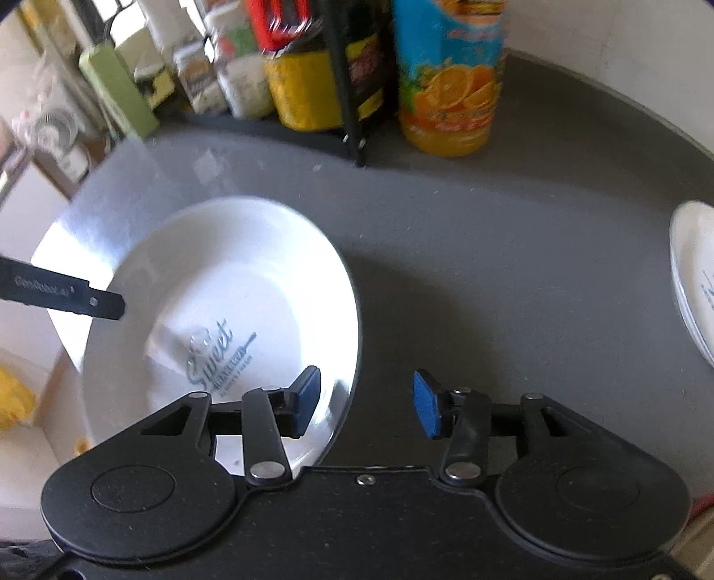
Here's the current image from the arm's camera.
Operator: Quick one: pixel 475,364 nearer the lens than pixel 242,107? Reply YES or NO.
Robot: YES.
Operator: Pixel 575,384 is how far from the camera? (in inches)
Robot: About 7 inches.
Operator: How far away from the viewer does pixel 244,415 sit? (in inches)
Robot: About 3 inches.
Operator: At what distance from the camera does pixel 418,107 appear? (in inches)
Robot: About 9 inches.
